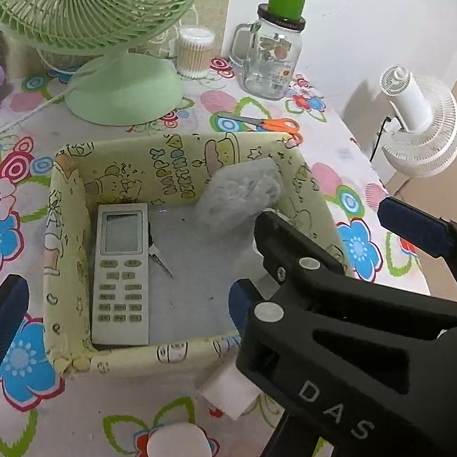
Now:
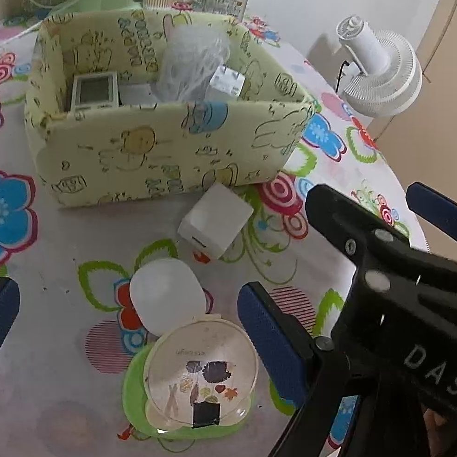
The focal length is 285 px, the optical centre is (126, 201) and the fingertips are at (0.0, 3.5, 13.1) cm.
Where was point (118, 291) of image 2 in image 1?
[137, 440]
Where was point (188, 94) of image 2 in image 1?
[228, 233]
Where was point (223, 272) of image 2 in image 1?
[233, 426]
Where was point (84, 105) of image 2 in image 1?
[110, 260]
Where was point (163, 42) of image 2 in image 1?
[203, 171]
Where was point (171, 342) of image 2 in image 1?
out of view
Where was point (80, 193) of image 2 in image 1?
[105, 369]
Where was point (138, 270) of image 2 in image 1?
[157, 429]
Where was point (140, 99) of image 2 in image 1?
[173, 241]
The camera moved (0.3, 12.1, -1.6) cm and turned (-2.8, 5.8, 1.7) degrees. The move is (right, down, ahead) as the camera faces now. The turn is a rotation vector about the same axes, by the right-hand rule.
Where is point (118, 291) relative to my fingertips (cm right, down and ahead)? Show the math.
Match in image 1: (137, 440)
Lens distortion: too large to triangulate
Depth: about 19.6 cm
Right of the camera: about -0.6 cm
Down from the camera: about 6.5 cm
From the fingertips = (right, down, depth) - fingertips = (-0.6, 6.5, 19.6) - (0.0, 3.5, 13.1) = (-0.6, 3.0, 6.5) cm
Would closing now pinch that exact spot? no
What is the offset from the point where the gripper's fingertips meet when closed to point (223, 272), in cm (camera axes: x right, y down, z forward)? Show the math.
Match in image 1: (233, 426)
Lens distortion: too large to triangulate
Depth: about 20.4 cm
Right of the camera: about 7.4 cm
Down from the camera: about 5.5 cm
From the fingertips = (right, down, depth) - fingertips = (7.4, 5.5, 20.4) - (0.0, 3.5, 13.1) = (7.4, 2.0, 7.3) cm
Would closing now pinch that exact spot? no
